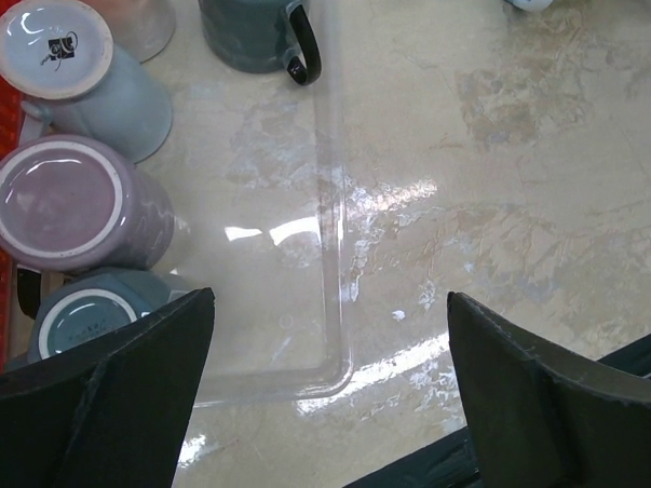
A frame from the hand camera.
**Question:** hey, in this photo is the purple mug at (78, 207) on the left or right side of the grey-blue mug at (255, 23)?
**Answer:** Left.

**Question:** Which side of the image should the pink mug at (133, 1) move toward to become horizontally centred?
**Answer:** Right.

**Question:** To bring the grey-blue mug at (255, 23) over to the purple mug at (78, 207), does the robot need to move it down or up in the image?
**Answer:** Down.

